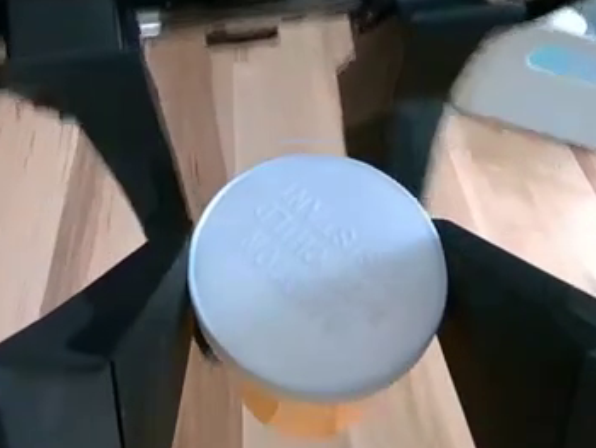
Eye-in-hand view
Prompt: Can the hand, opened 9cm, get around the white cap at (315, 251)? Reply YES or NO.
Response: YES

